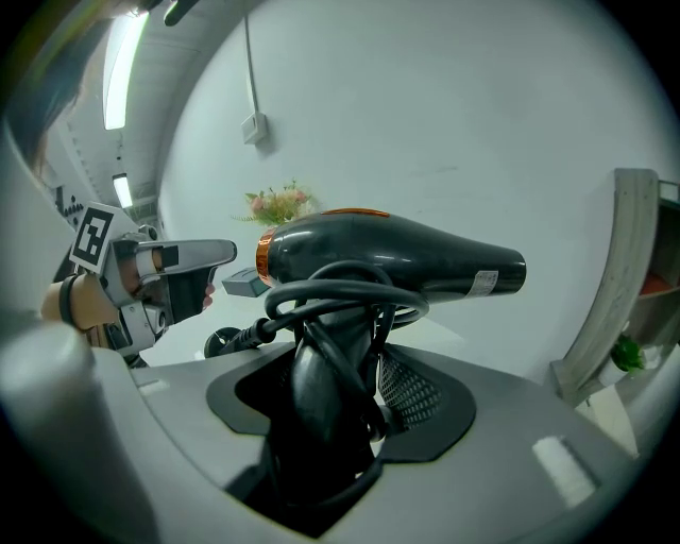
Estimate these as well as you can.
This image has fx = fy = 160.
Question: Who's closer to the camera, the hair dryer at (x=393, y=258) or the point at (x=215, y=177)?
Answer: The hair dryer at (x=393, y=258).

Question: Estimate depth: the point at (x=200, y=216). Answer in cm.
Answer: About 90.6 cm.

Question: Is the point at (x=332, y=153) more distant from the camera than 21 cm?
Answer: Yep.

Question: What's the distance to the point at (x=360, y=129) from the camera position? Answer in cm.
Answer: About 30.8 cm.

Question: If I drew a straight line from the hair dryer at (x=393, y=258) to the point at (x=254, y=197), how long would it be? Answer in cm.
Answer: About 42.0 cm.

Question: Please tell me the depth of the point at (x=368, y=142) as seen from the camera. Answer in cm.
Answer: About 31.6 cm.

